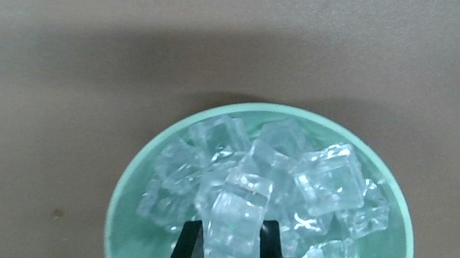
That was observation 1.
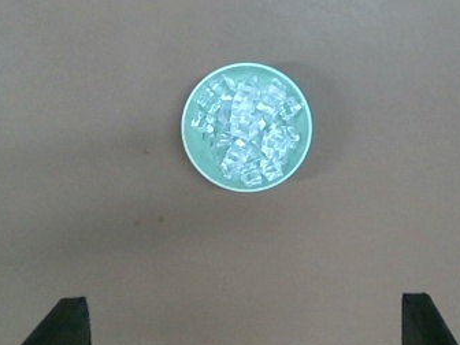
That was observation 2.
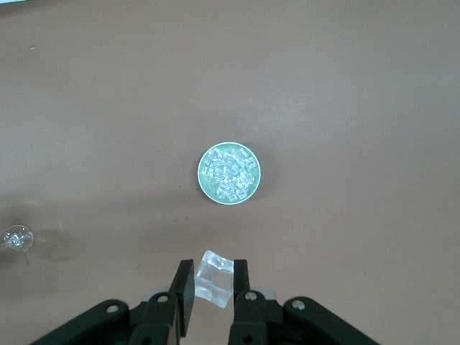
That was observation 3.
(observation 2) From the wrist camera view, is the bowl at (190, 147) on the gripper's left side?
Yes.
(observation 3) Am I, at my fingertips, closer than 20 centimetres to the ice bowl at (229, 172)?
No.
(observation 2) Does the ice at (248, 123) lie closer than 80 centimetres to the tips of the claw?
Yes.
